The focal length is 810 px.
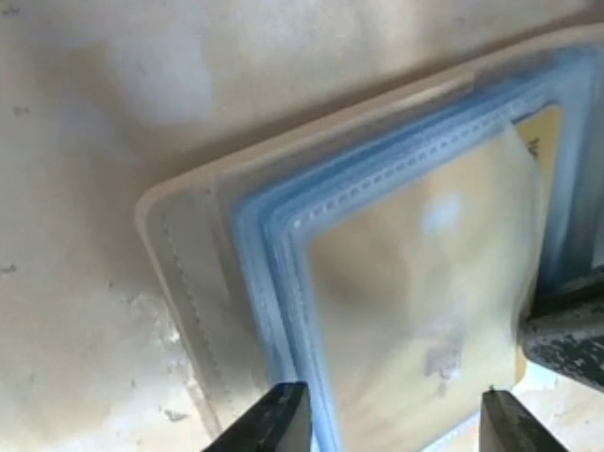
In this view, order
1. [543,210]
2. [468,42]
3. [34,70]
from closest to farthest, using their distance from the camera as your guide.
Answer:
[34,70]
[468,42]
[543,210]

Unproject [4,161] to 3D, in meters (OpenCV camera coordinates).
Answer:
(-0.039, -0.008, 0.114)

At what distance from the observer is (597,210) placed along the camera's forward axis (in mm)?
162

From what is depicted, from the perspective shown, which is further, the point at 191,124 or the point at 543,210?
the point at 543,210

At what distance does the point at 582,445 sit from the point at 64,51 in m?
0.210

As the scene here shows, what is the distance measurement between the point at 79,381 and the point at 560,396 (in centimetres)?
14.1

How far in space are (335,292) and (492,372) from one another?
6.0 cm

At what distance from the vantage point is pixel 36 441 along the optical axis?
14.8 cm

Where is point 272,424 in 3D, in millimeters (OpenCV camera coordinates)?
(-4, 29, 118)

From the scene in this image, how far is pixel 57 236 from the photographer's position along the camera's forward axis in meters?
0.124

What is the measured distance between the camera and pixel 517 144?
0.467 feet

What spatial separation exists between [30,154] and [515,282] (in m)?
0.098

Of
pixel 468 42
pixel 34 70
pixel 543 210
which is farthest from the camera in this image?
pixel 543 210

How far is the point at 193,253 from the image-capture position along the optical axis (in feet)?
0.440

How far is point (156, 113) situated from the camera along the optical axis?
0.119m

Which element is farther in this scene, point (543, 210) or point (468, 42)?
point (543, 210)

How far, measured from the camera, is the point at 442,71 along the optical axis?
134 mm

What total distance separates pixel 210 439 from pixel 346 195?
67 mm

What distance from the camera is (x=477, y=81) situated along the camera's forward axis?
136 mm

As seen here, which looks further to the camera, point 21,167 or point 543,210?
point 543,210

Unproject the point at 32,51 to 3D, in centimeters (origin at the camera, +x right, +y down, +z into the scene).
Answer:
(-3.3, -2.1, 10.7)

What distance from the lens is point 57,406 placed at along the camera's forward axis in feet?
0.475
